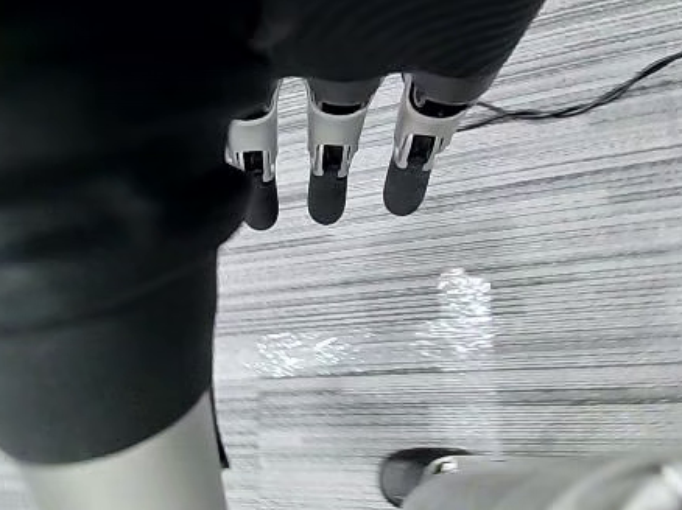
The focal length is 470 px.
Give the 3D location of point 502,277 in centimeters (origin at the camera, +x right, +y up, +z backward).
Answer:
(18.1, -2.6, -55.4)

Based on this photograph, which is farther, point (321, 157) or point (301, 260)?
point (301, 260)

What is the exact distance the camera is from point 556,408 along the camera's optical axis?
1.674 feet

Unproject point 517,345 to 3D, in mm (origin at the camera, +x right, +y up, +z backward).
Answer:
(190, -99, -533)

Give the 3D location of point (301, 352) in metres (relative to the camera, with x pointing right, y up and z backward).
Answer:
(-0.049, -0.122, -0.583)

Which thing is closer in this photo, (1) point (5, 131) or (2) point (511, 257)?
(1) point (5, 131)

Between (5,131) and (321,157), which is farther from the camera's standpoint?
(321,157)

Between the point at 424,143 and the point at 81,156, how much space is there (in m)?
0.13

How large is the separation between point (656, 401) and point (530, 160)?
0.927ft

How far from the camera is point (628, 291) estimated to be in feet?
1.72

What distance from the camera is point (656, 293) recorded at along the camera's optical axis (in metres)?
0.52

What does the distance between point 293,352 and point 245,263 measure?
14.0 cm

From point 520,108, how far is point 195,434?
0.62m

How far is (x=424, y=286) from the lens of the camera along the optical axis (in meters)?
0.57

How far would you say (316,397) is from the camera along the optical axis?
1.855ft

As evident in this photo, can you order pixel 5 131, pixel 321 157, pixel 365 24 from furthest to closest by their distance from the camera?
1. pixel 321 157
2. pixel 365 24
3. pixel 5 131

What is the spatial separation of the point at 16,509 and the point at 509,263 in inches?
29.39

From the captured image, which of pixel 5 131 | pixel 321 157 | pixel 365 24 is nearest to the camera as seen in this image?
pixel 5 131

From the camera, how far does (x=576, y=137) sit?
573 mm

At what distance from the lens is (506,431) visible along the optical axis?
51.3 cm

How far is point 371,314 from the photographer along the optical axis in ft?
1.89

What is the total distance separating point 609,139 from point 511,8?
56.3cm

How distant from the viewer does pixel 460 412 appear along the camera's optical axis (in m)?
0.53
